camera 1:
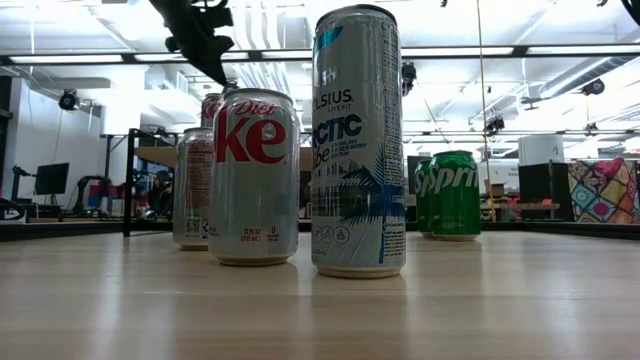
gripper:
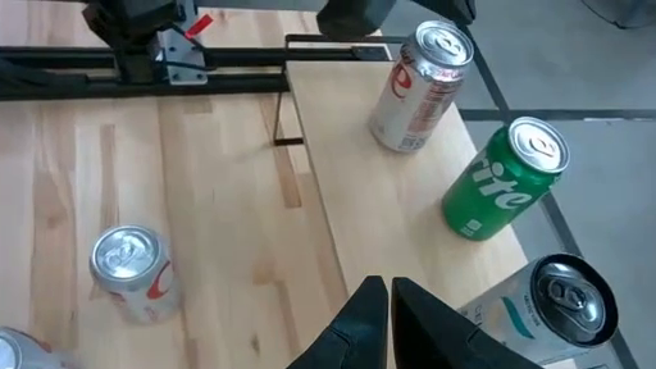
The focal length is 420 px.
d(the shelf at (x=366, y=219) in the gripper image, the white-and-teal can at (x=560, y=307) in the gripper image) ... 0.212 meters
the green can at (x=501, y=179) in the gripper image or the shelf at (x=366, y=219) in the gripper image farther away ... the shelf
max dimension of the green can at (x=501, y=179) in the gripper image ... 0.126 meters
